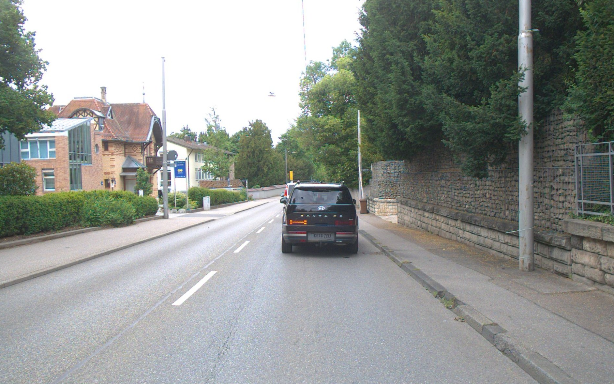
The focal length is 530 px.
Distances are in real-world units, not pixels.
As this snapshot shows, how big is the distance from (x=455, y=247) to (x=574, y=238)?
4.87m

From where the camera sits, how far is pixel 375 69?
17040 millimetres

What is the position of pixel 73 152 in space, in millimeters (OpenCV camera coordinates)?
(-19097, -3057, 43183)

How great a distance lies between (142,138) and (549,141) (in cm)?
5155

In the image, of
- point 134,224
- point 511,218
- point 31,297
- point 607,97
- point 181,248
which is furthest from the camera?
point 134,224

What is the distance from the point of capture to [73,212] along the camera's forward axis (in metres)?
19.9

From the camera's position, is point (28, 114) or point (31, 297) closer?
point (31, 297)

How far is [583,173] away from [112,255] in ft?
36.1

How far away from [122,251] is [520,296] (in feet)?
36.6

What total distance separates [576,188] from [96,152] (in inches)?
1824

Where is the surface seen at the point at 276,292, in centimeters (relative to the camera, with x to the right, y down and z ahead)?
(-46, 145, 798)

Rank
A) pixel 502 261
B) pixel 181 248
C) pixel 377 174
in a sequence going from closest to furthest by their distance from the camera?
pixel 502 261 < pixel 181 248 < pixel 377 174

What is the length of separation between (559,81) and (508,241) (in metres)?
3.09

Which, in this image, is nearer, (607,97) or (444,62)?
(607,97)

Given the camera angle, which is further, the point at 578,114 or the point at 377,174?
the point at 377,174

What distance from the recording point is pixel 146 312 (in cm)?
661

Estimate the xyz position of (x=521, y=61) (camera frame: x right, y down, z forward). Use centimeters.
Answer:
(363, -210, 885)

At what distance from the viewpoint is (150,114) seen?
191ft

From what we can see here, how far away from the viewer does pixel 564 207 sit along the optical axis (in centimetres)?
850

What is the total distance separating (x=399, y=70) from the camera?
13467mm

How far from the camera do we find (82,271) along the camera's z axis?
1112 centimetres

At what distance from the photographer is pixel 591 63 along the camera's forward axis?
7522 millimetres

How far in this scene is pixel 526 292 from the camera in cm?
724
